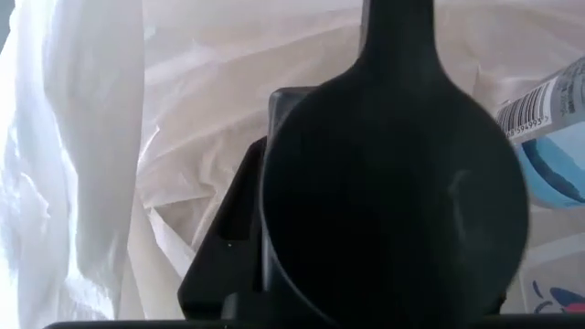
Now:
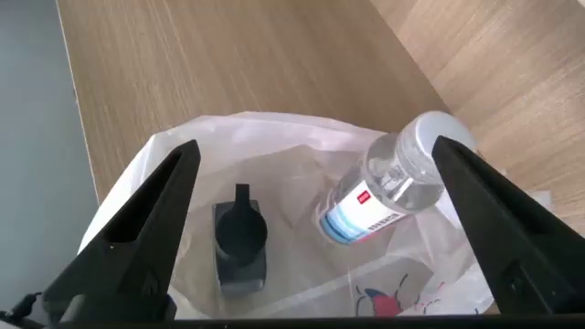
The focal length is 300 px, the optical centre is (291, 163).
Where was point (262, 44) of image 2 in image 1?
out of view
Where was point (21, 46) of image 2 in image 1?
out of view
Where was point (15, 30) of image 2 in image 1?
out of view
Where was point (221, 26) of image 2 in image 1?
out of view
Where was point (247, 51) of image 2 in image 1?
out of view
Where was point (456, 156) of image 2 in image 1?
on the gripper
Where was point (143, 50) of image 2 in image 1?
out of view
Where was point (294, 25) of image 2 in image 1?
out of view
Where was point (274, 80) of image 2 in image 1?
out of view
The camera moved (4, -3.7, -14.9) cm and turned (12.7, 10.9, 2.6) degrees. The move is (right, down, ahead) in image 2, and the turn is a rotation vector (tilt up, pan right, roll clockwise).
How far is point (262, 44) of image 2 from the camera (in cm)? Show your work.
Same point in image 1: out of view, so can't triangulate
Estimated depth ≈ 40.0 cm
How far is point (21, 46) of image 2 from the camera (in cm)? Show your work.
Same point in image 1: out of view, so can't triangulate
Estimated depth ≈ 105.0 cm
